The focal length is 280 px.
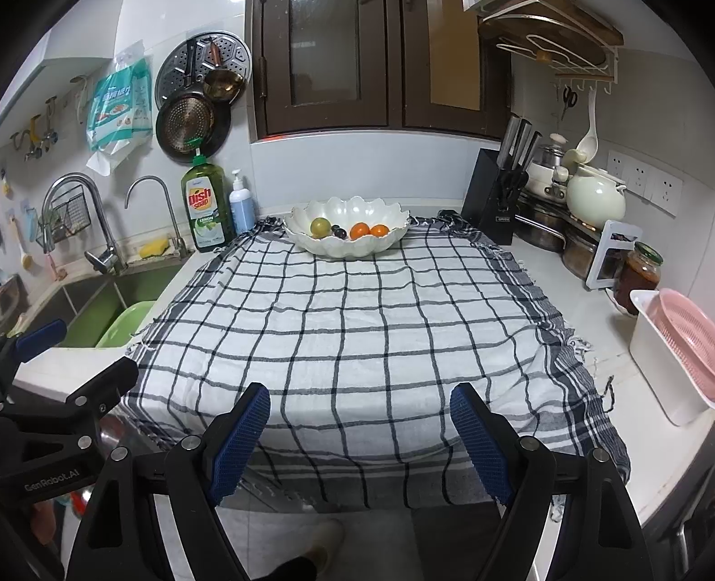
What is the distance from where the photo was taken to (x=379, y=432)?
0.287m

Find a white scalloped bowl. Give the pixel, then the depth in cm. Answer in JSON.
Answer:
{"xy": [320, 248], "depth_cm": 52.9}

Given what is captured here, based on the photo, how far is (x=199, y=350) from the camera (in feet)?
1.169

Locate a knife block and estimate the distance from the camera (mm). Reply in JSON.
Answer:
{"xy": [496, 209], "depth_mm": 592}

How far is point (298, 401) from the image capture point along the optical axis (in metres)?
0.290

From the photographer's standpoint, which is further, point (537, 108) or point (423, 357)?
point (537, 108)

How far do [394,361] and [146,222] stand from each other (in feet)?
2.807

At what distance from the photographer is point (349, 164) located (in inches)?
26.90

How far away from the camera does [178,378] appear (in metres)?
0.311

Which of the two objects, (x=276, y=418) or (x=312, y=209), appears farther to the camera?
(x=312, y=209)

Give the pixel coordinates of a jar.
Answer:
[638, 278]

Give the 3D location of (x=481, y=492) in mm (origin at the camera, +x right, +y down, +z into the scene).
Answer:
(132, 211, 217)

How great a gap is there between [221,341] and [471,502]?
0.392 metres

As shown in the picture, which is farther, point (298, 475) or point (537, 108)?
point (537, 108)

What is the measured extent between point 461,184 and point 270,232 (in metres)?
0.550

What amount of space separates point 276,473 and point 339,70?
2.959 feet

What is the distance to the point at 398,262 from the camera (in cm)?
55.1

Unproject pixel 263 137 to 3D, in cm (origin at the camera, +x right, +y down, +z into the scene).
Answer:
(-26.1, -43.3, 66.7)

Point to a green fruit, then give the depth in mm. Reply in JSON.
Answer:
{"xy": [320, 226], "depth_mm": 622}

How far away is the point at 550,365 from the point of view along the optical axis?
30.0 centimetres

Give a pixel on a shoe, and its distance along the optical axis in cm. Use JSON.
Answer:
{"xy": [324, 540], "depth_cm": 64.5}

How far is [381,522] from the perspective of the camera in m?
0.723

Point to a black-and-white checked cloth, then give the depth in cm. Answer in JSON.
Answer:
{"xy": [356, 323], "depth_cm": 40.2}
